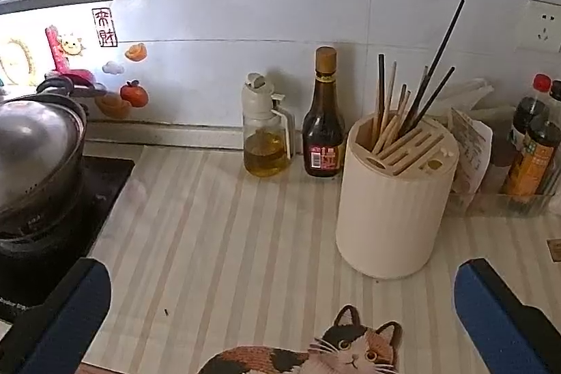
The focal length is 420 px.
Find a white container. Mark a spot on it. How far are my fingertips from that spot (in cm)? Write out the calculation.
Where the fingertips would meet: at (281, 249), depth ≈ 13.1 cm
White container: at (387, 216), depth ≈ 49.6 cm
Ahead = object depth − fingertip depth = 49.6 − 13.1 = 36.5 cm
Right of the fingertips ≈ 12.9 cm
Down from the fingertips ≈ 5.8 cm
Total distance = √(ahead² + right² + down²) = √(36.5² + 12.9² + 5.8²) = 39.1 cm
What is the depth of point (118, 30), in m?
0.70
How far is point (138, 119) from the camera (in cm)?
82.3
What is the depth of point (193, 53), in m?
0.71
